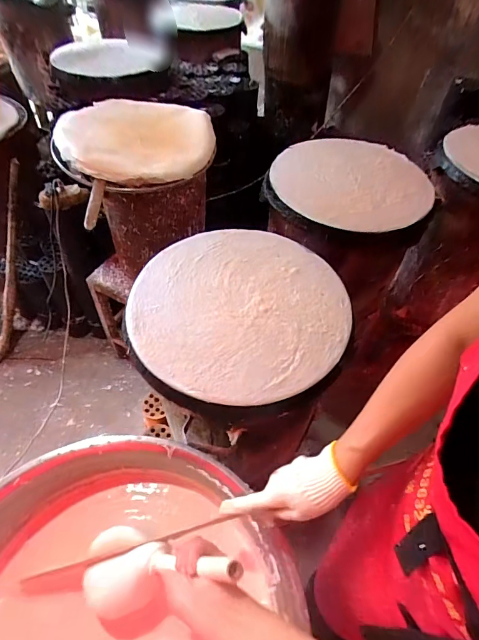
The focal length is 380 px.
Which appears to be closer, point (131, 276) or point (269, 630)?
point (269, 630)

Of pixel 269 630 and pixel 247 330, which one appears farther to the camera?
pixel 247 330

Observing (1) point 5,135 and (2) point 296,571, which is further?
(1) point 5,135

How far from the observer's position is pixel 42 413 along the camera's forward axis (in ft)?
4.549

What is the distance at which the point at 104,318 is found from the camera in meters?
1.349

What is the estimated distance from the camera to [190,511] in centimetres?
64.4

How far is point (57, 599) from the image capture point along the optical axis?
0.569 meters

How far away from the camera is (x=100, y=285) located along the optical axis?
1175 millimetres

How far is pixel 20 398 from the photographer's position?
1.414 meters

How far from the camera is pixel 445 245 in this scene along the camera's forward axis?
1083mm

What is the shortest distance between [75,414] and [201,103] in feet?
4.849

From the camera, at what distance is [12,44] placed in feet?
7.041

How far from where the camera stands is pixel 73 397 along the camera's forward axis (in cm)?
142.8

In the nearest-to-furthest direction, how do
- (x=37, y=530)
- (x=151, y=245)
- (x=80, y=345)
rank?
1. (x=37, y=530)
2. (x=151, y=245)
3. (x=80, y=345)

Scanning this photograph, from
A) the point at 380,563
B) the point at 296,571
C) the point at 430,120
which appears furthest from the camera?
the point at 430,120

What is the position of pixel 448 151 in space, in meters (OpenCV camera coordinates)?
(0.612, -0.494, 1.108)

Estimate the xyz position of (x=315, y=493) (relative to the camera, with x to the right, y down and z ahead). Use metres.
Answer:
(0.095, 0.216, 0.472)

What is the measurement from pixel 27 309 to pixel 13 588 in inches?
47.98

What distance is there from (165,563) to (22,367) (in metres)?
1.259

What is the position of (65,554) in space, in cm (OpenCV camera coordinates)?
(-26.4, 35.6, 57.4)

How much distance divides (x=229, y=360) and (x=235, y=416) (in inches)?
3.27

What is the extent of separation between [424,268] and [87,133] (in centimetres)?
101.0

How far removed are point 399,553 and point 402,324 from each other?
3.578 ft
